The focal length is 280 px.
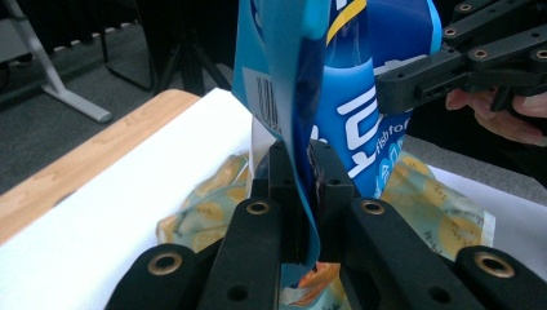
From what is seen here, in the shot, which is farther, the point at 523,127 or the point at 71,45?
the point at 71,45

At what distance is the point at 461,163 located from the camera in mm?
1198

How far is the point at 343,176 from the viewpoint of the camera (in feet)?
0.263

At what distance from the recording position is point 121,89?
1.549 meters

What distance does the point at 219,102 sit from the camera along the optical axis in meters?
0.436

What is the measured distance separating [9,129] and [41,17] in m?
0.829

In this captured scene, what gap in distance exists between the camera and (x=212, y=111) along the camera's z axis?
42.0cm

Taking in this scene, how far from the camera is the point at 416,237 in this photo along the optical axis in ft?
0.202

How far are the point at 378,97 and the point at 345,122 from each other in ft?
0.158

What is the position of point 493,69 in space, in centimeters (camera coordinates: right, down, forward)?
(10.7, -4.2, 13.5)

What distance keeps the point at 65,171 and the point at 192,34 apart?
1.098 metres

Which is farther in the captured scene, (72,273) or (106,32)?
(106,32)

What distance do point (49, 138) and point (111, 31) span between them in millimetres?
1195

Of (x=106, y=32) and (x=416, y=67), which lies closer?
(x=416, y=67)

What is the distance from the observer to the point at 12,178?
108.6cm

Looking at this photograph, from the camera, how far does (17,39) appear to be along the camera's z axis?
124.9cm

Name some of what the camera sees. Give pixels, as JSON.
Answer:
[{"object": "blue film", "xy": [303, 129]}]

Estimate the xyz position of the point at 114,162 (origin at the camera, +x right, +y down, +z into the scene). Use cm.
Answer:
(-21.0, 0.9, 36.7)
